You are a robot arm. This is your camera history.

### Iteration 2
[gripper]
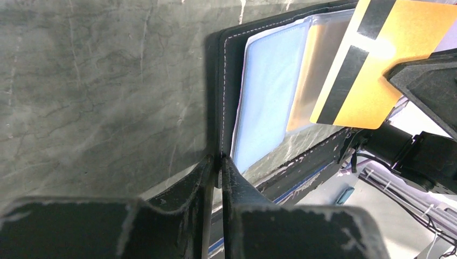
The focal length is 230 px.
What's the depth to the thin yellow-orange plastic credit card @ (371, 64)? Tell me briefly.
About 5.6 inches.
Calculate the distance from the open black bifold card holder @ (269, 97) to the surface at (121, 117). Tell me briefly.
Close to 3.6 inches.

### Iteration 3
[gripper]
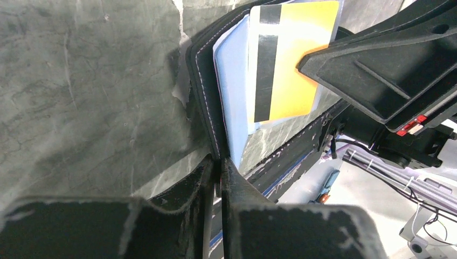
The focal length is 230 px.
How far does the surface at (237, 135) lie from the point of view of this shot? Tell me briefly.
Depth: 5.7 inches.
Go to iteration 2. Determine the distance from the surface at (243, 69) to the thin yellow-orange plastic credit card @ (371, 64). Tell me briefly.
Close to 3.2 inches.
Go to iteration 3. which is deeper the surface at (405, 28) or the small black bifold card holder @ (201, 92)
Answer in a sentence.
The surface at (405, 28) is deeper.
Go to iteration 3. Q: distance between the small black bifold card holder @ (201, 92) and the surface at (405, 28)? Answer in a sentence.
It comes to 5.7 inches.
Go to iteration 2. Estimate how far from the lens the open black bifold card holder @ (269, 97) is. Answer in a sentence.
That's 6.0 inches.
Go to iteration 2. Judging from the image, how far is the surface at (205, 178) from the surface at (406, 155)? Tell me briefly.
Around 16.1 inches, point to point.
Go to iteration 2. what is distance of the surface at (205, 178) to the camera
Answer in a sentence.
It's 4.1 inches away.
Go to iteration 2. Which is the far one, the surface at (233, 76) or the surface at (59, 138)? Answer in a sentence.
The surface at (233, 76), it's more distant.
